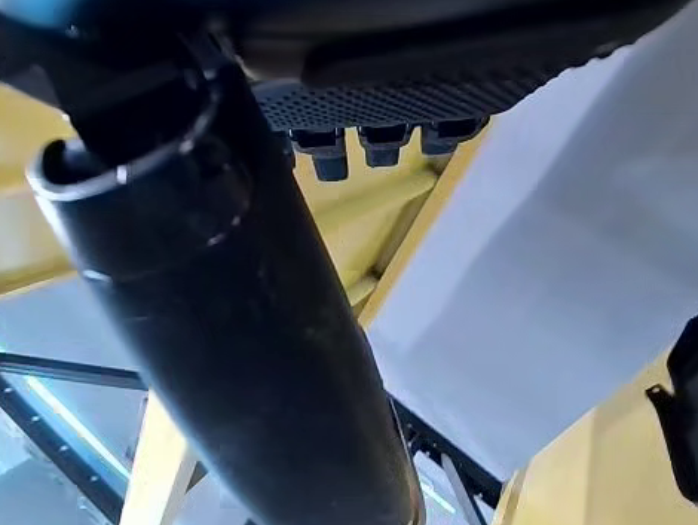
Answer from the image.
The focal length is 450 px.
<question>Is the surface at (244, 482) less than 4.1 centimeters out from the lens? True or false?</question>
<answer>False</answer>
<question>Which of the surface at (453, 110) or the surface at (83, 95) is the shorter distance from the camera?</question>
<answer>The surface at (83, 95)</answer>
<question>How far away from the viewer does the surface at (318, 78) sit?</question>
<answer>5.4 centimeters</answer>
<question>Not the pixel distance, the real one: how far is the surface at (184, 421) from the surface at (453, 110)?</question>
<answer>5.9 centimeters</answer>
<question>Depth of the surface at (290, 92) from the viewer?</question>
<answer>6.3 centimeters</answer>
